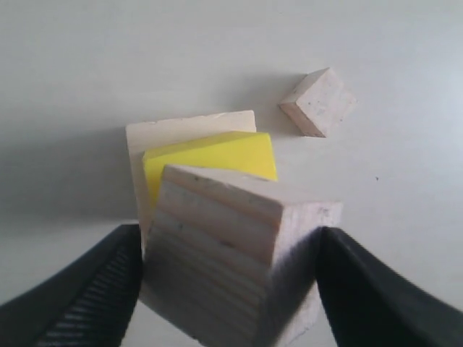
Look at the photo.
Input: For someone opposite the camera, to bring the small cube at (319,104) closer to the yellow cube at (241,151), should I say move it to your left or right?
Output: Right
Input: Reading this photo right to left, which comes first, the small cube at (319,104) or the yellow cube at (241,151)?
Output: The small cube
